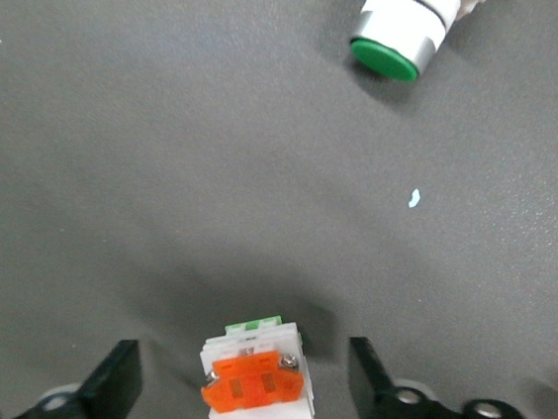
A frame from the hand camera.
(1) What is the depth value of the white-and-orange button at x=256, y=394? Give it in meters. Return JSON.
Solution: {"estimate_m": 0.131}
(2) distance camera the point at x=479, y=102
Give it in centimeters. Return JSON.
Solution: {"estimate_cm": 14.3}
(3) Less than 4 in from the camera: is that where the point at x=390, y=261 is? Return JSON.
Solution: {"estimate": false}
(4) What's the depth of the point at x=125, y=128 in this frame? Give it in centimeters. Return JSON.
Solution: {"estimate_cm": 14.9}
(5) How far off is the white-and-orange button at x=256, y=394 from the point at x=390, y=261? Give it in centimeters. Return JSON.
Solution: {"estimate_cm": 7.1}
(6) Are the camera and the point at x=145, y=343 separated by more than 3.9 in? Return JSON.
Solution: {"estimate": true}
